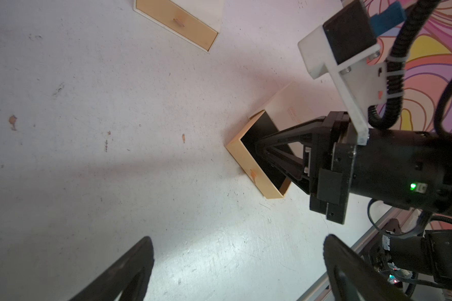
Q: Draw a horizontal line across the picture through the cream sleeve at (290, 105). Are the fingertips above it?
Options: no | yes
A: no
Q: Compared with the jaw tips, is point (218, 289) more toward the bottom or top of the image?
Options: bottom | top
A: bottom
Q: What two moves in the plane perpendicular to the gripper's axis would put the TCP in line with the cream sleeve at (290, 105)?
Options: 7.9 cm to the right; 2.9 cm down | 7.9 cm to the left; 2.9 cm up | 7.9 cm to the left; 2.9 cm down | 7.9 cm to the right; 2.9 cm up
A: 7.9 cm to the right; 2.9 cm up
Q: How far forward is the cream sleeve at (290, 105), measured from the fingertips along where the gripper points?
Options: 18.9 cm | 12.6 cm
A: 18.9 cm
